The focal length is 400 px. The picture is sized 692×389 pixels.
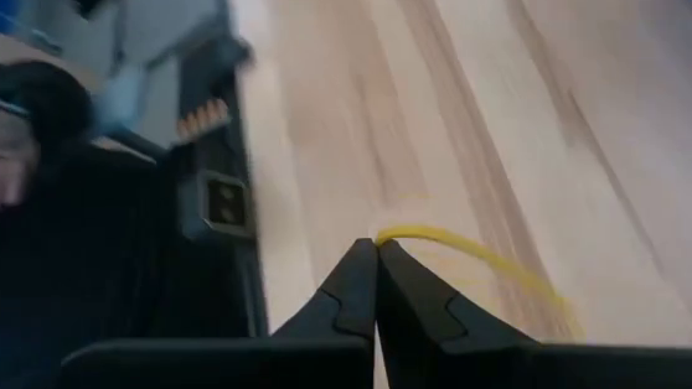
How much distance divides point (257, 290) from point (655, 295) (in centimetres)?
23.6

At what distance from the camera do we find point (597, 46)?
0.706ft

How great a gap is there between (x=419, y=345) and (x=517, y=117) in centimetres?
19.5

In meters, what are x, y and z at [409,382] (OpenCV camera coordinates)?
(0.012, 0.034, 0.074)

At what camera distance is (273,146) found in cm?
32.5

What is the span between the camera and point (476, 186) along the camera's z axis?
232 millimetres

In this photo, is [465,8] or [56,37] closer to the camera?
[465,8]

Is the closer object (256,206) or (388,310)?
(388,310)

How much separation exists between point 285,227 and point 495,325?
0.800ft

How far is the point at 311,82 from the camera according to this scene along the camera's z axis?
319 mm

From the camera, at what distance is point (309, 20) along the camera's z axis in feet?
1.106

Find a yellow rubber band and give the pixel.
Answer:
(479, 252)

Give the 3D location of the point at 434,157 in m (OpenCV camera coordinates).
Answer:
(0.055, -0.023, 0.249)

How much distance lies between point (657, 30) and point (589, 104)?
0.047m

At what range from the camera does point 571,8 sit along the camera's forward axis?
0.227 m

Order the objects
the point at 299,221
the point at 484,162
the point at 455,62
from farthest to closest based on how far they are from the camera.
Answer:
the point at 299,221
the point at 455,62
the point at 484,162

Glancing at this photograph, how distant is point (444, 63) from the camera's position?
0.856 ft

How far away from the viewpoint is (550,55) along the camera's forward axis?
22.7 centimetres
